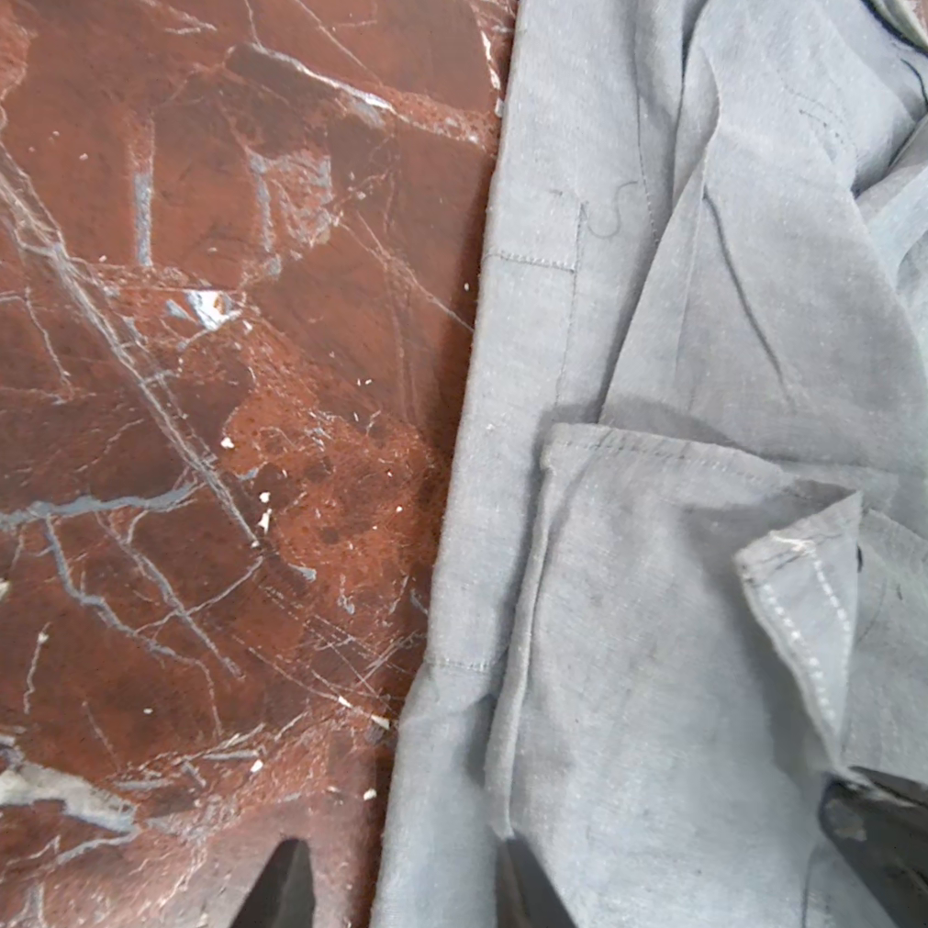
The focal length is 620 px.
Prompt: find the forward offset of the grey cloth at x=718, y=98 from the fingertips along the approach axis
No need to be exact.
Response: 0.20 m

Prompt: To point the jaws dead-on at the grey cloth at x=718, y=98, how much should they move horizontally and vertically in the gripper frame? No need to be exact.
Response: 0.12 m to the right / 0.12 m up

